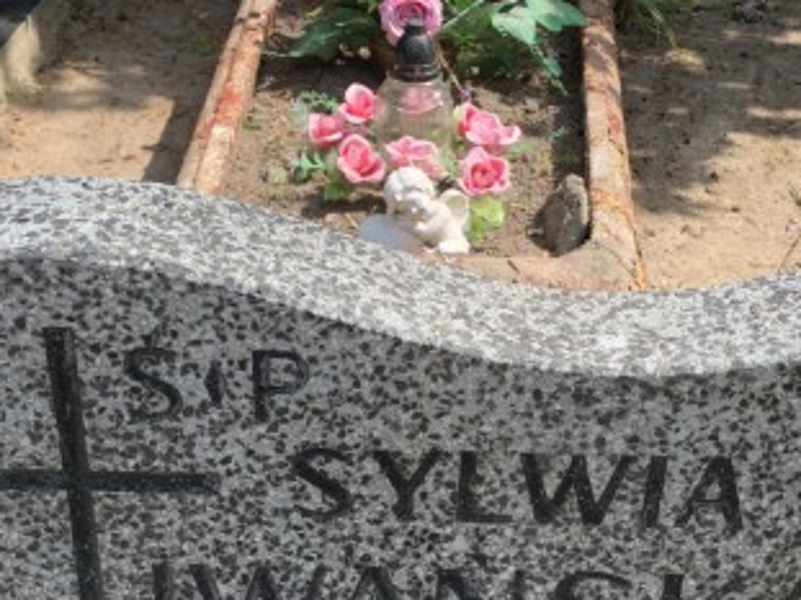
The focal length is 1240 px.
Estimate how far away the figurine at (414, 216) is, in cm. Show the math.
Opposite edges: (359, 225), (469, 225)
Actual span ≈ 17.9 cm
Span in pixels = 469 - 359 = 110 px
Distance from the camera = focal length · actual span / span in pixels = 1240 · 17.9 / 110 = 201.8 cm
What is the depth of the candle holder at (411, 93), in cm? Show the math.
Opposite edges: (417, 21), (414, 137)
Actual span ≈ 20.8 cm
Span in pixels = √((417 - 414)² + (137 - 21)²) = 116 px
Distance from the camera = focal length · actual span / span in pixels = 1240 · 20.8 / 116 = 222.3 cm
